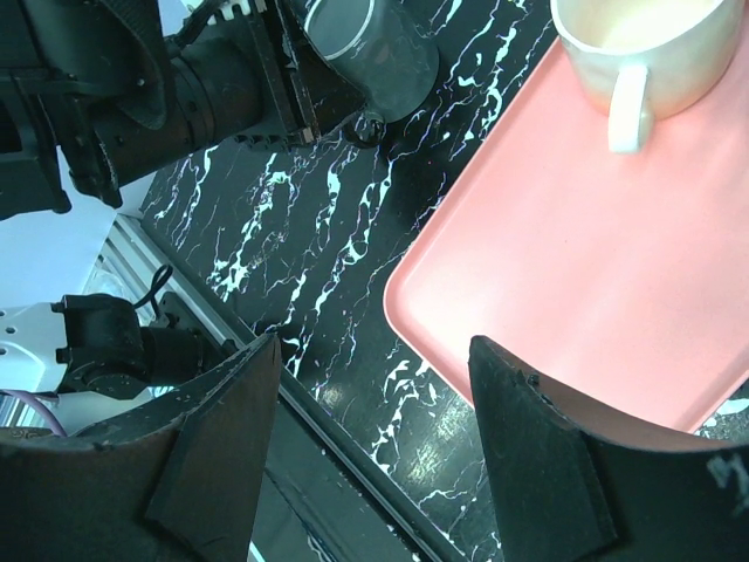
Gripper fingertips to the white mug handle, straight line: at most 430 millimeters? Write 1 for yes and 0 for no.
1
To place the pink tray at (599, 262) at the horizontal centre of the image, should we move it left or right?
left
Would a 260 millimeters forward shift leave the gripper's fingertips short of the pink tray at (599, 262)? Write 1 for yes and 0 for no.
0
